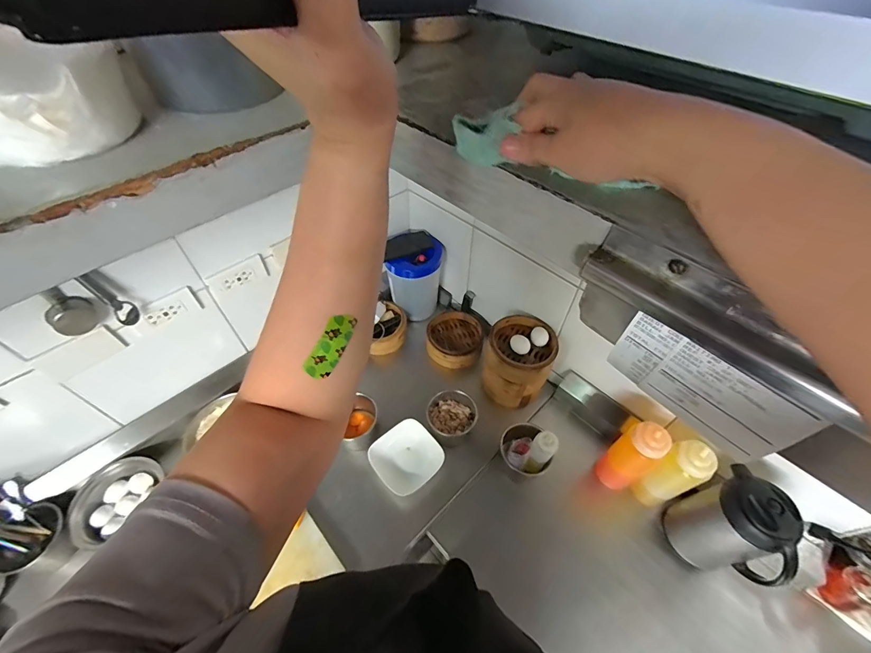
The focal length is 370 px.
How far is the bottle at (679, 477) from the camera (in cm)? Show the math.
Edges: (705, 443), (643, 505)
Actual size: about 18.3 cm
Size in pixels = sqrt((705 - 643)^2 + (505 - 443)^2) = 88 px
Depth = focal length * actual size / size in pixels = 370 * 18.3 / 88 = 76.9 cm
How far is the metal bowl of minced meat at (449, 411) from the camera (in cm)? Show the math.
Edges: (426, 414), (478, 414)
Actual size: about 13.3 cm
Size in pixels = 478 - 426 = 52 px
Depth = focal length * actual size / size in pixels = 370 * 13.3 / 52 = 94.6 cm
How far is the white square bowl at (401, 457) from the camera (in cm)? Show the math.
Edges: (380, 480), (432, 435)
Actual size: about 16.6 cm
Size in pixels = sqrt((432 - 380)^2 + (480 - 435)^2) = 69 px
Depth = focal length * actual size / size in pixels = 370 * 16.6 / 69 = 89.0 cm
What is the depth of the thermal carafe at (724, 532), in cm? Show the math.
Edges: (660, 523), (804, 523)
Actual size: about 27.2 cm
Size in pixels = 804 - 660 = 144 px
Depth = focal length * actual size / size in pixels = 370 * 27.2 / 144 = 69.9 cm
